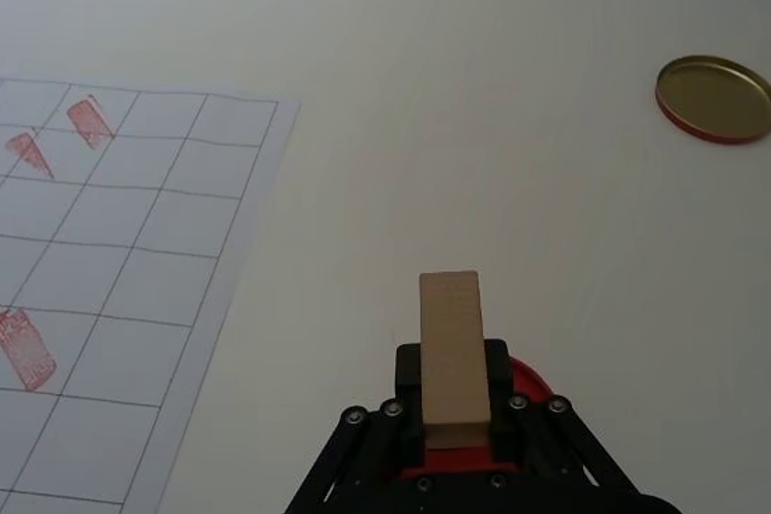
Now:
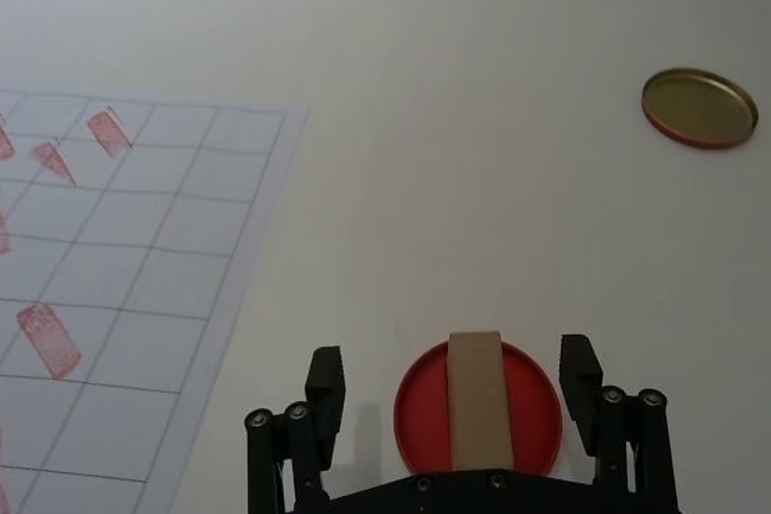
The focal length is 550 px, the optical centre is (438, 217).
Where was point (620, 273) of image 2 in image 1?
[631, 279]
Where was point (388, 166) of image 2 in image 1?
[386, 161]
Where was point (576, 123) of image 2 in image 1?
[586, 115]
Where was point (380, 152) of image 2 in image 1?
[377, 145]
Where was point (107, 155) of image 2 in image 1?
[88, 146]
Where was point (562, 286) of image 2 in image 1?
[570, 292]
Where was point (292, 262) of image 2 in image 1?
[283, 264]
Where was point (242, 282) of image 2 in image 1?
[229, 285]
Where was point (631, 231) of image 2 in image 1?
[643, 233]
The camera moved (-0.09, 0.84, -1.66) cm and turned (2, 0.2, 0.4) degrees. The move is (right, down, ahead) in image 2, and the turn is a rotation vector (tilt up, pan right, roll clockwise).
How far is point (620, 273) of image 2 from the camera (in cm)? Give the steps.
Match in image 1: (631, 279)
Lens distortion: small
Without the rotation = (631, 279) rotated by (-2, -0.2, -0.4) degrees = (630, 297)
Parallax in y = 297 - 273 = 24 px
Pixels from centre = 297 - 217 = 80 px
Depth = (focal length * move down - pixels from centre * move ahead) / parallax = (550 * 0.84 - 80 * (-1.66)) / 24 = (462 - (-132.8)) / 24 = 594.8 / 24 = 24.8 cm
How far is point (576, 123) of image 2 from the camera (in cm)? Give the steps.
Match in image 1: (586, 115)
Lens distortion: small
Without the rotation = (586, 115) rotated by (-2, -0.2, -0.4) degrees = (582, 134)
Parallax in y = 134 - 123 = 11 px
Pixels from centre = 134 - 217 = -83 px
Depth = (focal length * move down - pixels from centre * move ahead) / parallax = (550 * 0.84 - (-83) * (-1.66)) / 11 = (462 - 137.78) / 11 = 324.22 / 11 = 29.5 cm
